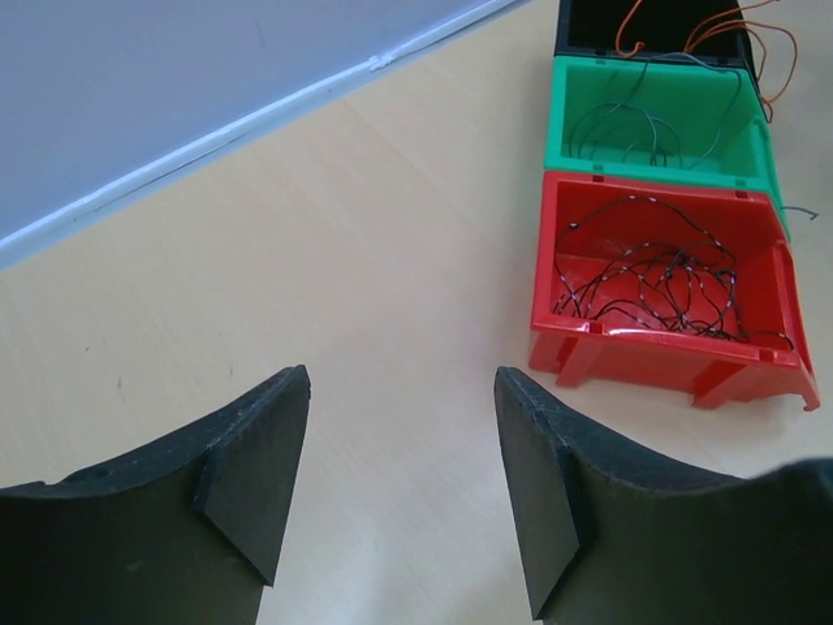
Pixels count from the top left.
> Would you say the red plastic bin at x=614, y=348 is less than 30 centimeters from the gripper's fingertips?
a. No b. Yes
b. Yes
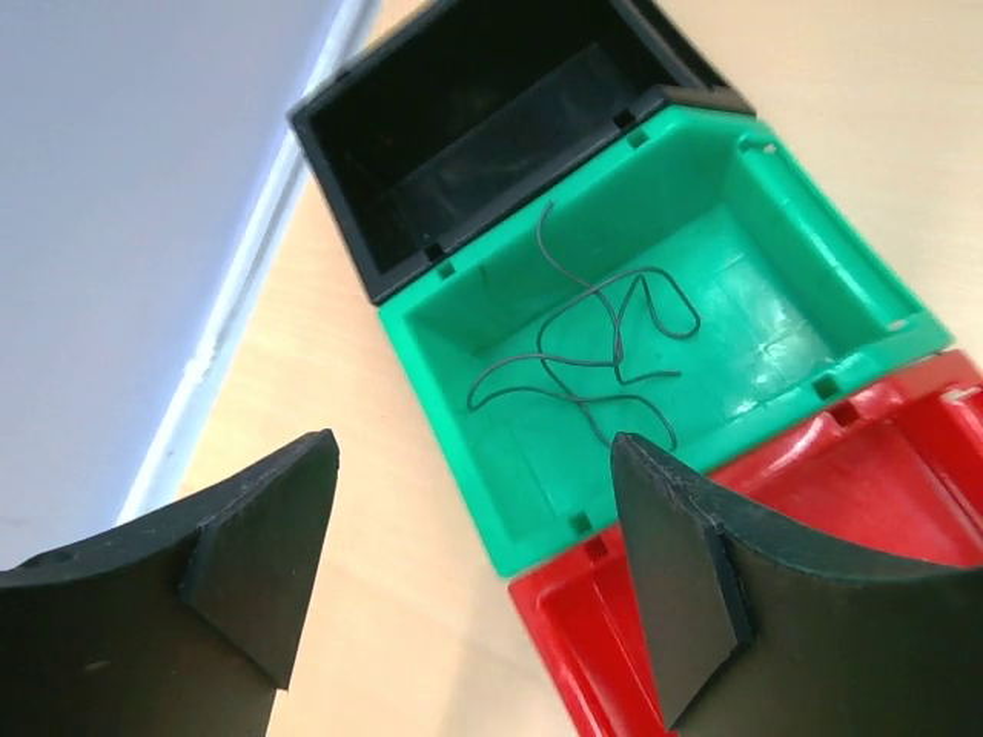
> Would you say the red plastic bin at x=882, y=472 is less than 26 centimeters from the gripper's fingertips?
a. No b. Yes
b. Yes
